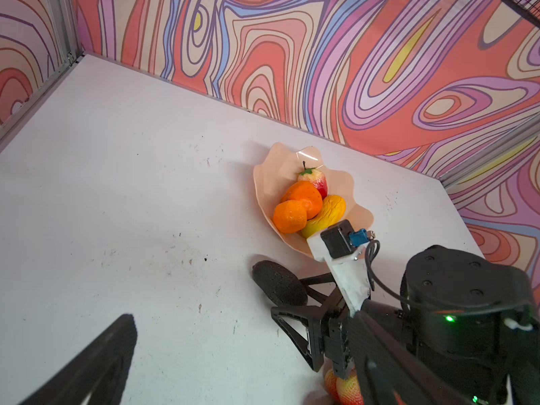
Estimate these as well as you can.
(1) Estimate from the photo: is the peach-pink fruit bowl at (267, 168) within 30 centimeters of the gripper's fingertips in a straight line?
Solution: no
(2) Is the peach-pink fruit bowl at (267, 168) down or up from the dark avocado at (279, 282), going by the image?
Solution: up
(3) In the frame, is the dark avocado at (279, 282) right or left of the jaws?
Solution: right
